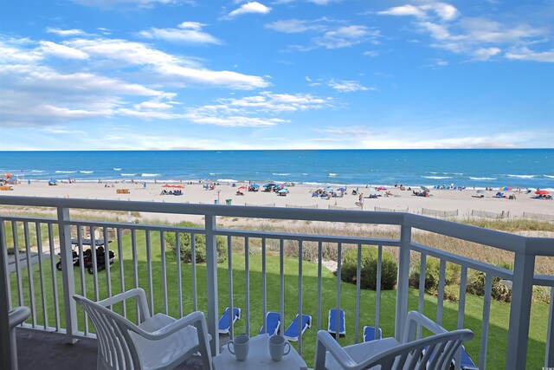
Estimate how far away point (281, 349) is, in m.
1.746
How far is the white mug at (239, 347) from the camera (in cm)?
174.2
